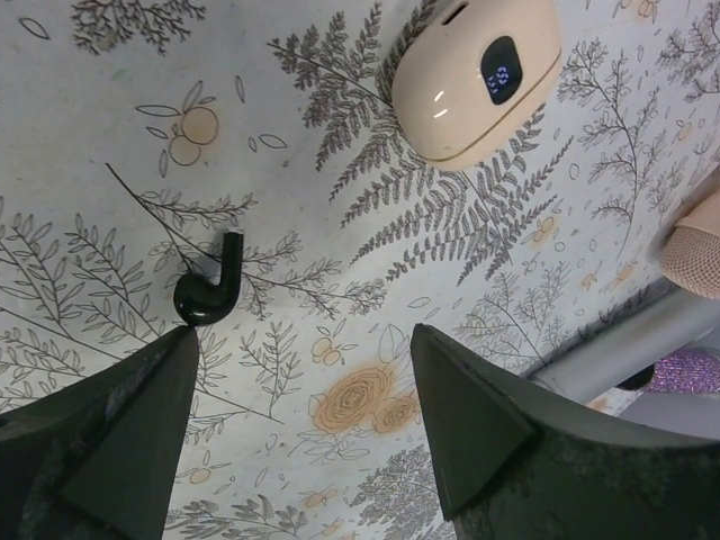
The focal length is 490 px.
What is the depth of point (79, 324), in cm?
14.0
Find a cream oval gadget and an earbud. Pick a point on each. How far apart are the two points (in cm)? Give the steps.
Cream oval gadget: at (478, 70), depth ≈ 13.0 cm
Earbud: at (204, 300), depth ≈ 15.1 cm
Offset in the image plane ≈ 10.0 cm
Depth offset = 15.1 − 13.0 = 2.1 cm
Straight-line distance = √(offset in the image plane² + depth offset²) = √(10.0² + 2.1²) = 10.2 cm
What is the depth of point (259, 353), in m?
0.184
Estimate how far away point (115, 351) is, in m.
0.151
